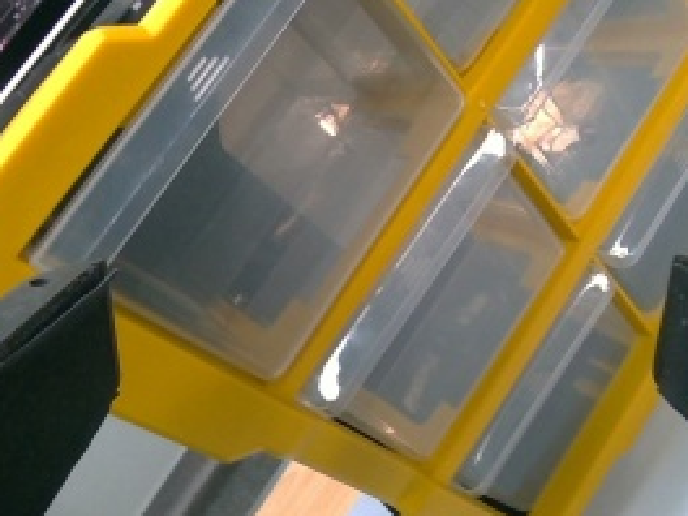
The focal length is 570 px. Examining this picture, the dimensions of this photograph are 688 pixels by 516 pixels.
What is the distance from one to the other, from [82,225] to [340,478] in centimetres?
12.7

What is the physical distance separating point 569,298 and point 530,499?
113 millimetres

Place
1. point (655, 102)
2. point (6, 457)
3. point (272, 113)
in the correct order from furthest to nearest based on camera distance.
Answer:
point (655, 102)
point (272, 113)
point (6, 457)

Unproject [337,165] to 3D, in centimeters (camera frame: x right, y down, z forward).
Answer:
(-0.2, -2.8, 17.2)

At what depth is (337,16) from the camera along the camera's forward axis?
16.1 centimetres

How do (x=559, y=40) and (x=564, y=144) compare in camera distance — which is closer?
(x=559, y=40)

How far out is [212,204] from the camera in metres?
0.15

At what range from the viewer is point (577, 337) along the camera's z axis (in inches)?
9.90

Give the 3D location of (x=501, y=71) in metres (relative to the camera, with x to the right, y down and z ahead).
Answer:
(0.055, -0.065, 0.198)

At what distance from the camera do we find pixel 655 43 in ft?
0.81

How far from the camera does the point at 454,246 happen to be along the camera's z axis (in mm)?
196

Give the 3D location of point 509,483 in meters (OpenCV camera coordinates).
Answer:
(0.081, 0.110, 0.281)

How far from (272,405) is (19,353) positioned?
0.376 feet

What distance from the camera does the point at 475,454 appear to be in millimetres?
243

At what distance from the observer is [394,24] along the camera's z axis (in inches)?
6.77

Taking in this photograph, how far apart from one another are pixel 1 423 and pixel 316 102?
12.3 centimetres

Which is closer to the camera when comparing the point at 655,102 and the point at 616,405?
the point at 655,102

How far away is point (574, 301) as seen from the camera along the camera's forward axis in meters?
0.25

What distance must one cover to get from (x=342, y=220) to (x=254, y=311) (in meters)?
0.04

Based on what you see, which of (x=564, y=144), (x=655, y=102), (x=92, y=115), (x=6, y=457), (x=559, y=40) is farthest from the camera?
(x=655, y=102)

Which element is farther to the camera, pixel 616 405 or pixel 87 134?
pixel 616 405

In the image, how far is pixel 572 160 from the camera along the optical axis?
0.780 ft

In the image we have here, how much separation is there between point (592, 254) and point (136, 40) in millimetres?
206
